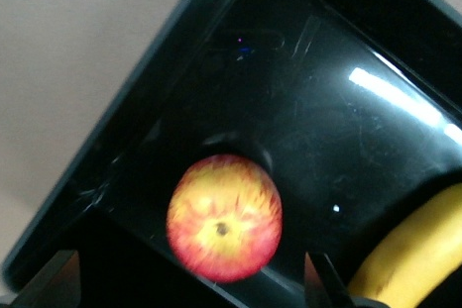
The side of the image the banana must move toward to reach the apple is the left.
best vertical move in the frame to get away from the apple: down
